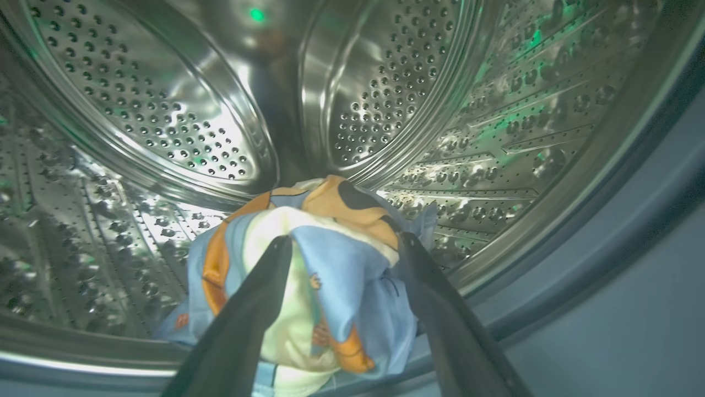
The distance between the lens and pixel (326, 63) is 303 mm.
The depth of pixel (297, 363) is 126 mm.
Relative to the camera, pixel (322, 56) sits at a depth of 297 mm.
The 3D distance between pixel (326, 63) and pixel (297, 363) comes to 298 mm.
